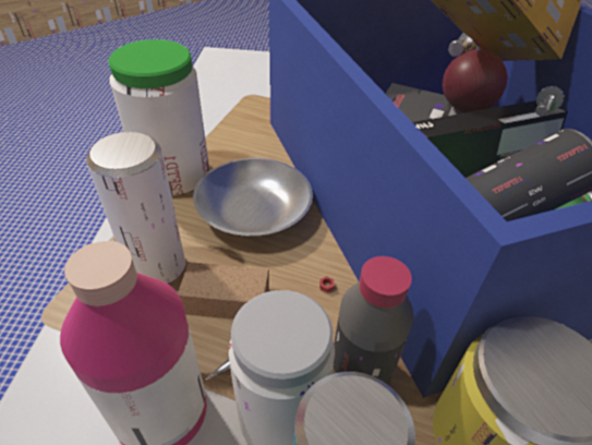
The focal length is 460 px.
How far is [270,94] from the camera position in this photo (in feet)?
1.892

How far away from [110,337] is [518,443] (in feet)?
0.720

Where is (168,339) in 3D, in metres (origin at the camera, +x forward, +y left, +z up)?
(0.240, 0.068, -0.062)

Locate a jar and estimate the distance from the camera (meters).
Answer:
[277, 365], 0.233 meters

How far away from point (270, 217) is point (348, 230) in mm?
94

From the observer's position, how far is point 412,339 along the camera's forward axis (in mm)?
340

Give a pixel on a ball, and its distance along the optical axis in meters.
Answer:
(474, 81), 0.476 meters

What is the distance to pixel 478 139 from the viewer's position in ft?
1.462

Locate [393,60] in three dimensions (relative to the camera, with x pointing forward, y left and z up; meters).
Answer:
(0.594, -0.125, 0.209)

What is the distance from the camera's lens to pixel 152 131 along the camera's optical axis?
437 millimetres

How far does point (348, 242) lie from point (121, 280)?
0.822 ft

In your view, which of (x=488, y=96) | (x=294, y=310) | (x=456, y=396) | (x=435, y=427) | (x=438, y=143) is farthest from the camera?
(x=488, y=96)

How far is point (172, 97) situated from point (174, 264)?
15.3cm

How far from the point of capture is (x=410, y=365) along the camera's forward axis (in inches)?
13.90

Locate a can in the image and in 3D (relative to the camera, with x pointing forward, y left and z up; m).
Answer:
(139, 202), at (0.338, 0.116, 0.015)

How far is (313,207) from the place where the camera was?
494 mm

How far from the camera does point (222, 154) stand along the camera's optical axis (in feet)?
1.834

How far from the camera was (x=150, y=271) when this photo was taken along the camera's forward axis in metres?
0.390

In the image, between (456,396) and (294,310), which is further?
(456,396)

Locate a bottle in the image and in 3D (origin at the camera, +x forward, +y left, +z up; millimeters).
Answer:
(374,321), at (280, -48, -61)

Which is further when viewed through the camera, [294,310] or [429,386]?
[429,386]
